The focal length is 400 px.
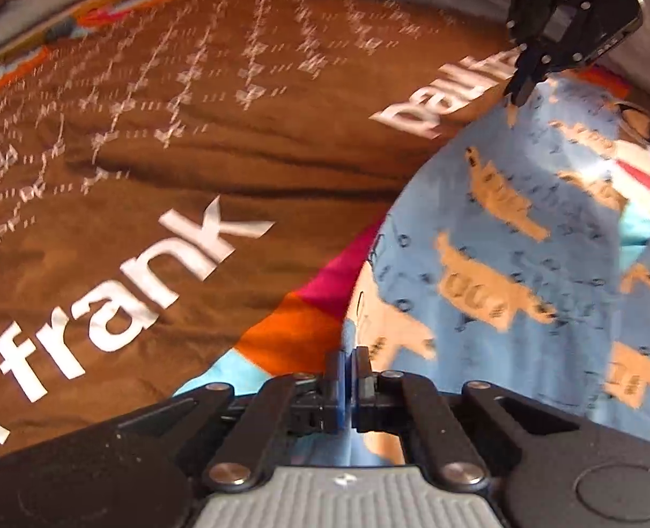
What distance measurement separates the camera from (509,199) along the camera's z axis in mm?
296

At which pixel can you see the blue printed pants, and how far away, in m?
(557,276), 0.246 m

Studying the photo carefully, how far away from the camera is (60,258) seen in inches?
10.08

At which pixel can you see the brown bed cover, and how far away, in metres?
(127,168), 0.332 metres

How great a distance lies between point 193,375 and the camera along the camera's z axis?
0.710 feet

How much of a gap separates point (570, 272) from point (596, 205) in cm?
10.3

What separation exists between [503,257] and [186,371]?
0.726 feet

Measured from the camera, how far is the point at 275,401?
0.09 m

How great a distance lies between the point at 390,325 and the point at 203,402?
0.501 feet

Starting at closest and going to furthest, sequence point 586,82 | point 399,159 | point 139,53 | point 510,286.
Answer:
point 510,286 < point 399,159 < point 586,82 < point 139,53

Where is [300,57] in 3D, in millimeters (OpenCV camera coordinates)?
(-36, -269, 471)

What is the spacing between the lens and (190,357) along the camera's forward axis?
0.23 metres

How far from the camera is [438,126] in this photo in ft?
1.21

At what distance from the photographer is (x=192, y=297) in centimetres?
25.0

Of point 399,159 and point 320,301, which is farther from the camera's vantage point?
point 399,159

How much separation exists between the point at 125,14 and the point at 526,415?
1.02 meters

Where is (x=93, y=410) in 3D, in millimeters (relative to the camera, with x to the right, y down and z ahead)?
(-135, 84, 191)

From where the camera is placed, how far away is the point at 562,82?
0.45 m

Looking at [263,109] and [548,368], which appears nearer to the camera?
[548,368]
